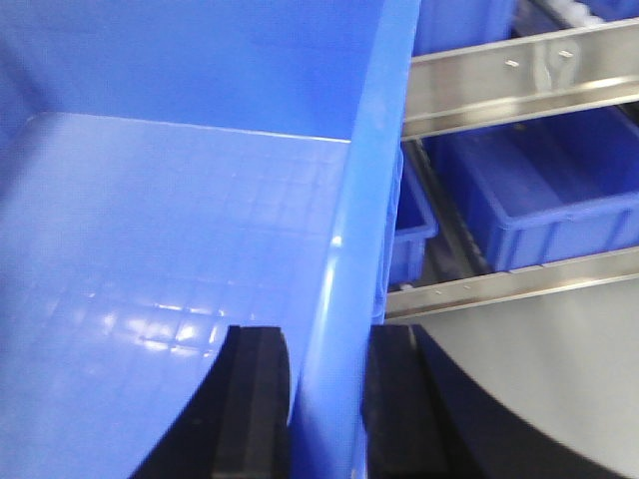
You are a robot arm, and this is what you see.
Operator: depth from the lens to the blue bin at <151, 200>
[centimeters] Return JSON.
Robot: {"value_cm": 34.9}
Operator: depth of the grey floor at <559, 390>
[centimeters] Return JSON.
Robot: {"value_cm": 100.7}
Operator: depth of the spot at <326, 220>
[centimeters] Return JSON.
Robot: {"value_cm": 35.5}
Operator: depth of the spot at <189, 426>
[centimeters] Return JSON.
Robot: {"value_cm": 8.1}
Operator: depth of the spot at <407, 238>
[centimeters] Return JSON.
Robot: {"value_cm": 86.0}
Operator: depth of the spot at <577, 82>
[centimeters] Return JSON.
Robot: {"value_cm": 56.0}
